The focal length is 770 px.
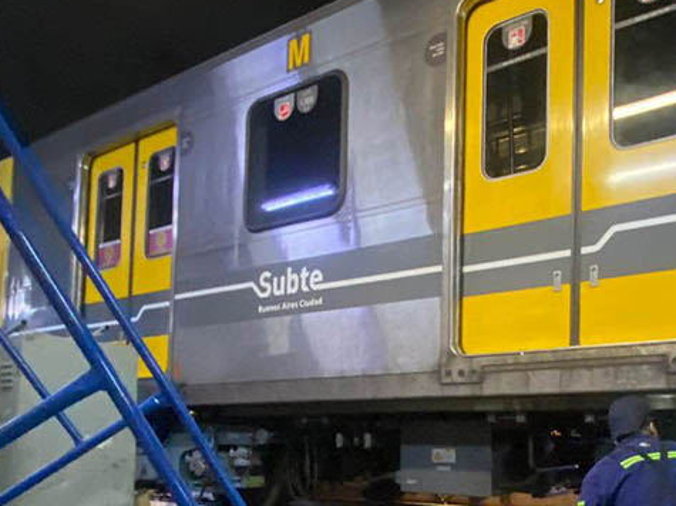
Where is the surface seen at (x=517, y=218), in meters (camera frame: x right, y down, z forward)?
(0.84, -0.16, 3.53)

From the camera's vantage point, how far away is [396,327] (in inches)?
154

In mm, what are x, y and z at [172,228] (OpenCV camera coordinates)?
(-1074, -145, 5605)

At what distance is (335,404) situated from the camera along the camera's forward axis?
4.32 m

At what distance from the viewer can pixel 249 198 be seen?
496 centimetres

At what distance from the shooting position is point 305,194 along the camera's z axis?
4640 millimetres

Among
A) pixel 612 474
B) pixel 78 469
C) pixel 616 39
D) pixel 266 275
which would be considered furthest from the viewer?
pixel 266 275

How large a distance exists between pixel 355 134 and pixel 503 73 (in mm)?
920

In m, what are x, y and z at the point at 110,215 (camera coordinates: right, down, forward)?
(-1.68, -0.26, 6.41)

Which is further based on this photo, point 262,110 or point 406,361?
point 262,110

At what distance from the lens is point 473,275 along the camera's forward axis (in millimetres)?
3676

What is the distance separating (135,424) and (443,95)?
8.29ft

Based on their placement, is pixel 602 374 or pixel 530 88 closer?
pixel 602 374

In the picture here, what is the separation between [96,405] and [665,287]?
3010 mm

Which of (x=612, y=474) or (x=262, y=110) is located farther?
(x=262, y=110)

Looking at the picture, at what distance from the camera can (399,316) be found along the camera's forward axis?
3.91 metres

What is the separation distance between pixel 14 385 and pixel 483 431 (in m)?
2.29

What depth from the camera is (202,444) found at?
2339mm

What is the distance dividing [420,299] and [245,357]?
55.9 inches

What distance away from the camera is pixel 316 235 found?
4481 millimetres

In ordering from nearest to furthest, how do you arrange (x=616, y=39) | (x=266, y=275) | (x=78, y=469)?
(x=616, y=39), (x=78, y=469), (x=266, y=275)

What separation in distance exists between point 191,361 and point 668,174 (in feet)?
10.9

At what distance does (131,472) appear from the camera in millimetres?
4201
